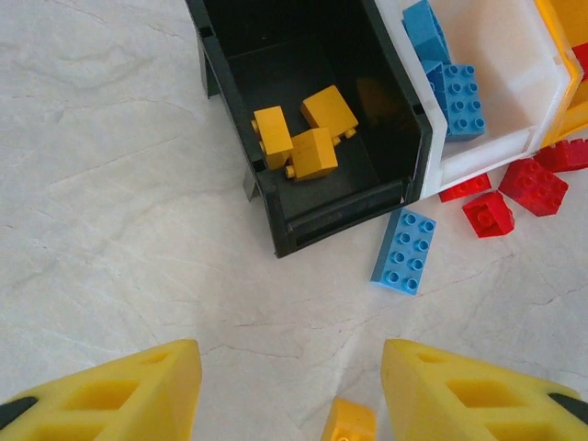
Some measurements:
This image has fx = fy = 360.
[request] From the viewpoint of this shot, is the blue lego located at column 405, row 250 under 120 mm away? True or false?
[reply] False
[request] distance camera the small yellow lego located at column 349, row 424
[reply] 259 mm
[request] How far from the camera would you say point column 521, row 44 is?
[reply] 279 mm
[request] What depth does the camera see point column 521, row 188 at?
[reply] 310 mm
[request] Distance, the small yellow lego located at column 349, row 424 to the blue lego located at column 405, row 250?
[reply] 136 mm
